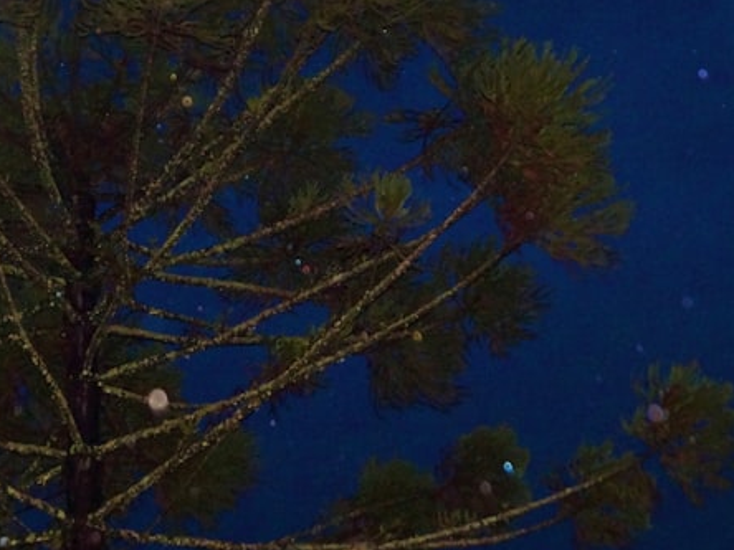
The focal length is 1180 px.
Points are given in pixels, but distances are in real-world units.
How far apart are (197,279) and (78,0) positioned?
214cm

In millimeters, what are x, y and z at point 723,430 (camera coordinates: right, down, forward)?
(1927, 840, 6647)

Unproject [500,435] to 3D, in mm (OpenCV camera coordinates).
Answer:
(995, 1206, 9079)

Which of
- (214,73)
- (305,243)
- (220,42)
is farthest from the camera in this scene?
(305,243)

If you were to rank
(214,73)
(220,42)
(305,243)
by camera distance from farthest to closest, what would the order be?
(305,243) > (214,73) > (220,42)

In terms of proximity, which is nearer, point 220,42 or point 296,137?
point 220,42

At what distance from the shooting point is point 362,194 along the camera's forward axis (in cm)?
661

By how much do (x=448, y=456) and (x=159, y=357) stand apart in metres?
3.46

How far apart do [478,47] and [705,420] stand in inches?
109

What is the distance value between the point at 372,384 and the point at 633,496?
275 centimetres

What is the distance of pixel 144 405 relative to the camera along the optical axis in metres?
9.23

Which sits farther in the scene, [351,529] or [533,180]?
[351,529]

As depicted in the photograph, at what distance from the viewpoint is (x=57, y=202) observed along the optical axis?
6.52 m

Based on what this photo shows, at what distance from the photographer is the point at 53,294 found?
7001 mm

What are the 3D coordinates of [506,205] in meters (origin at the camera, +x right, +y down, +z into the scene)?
(0.78, -0.39, 6.72)

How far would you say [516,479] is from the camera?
9097mm

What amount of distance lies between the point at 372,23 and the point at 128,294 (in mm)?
2137

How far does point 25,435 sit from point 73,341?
2089 mm

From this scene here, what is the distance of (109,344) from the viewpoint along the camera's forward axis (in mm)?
8635

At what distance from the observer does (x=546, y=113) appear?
6176mm

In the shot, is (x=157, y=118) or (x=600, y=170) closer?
(x=600, y=170)

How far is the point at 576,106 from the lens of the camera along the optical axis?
6200mm

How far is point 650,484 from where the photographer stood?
6925 millimetres
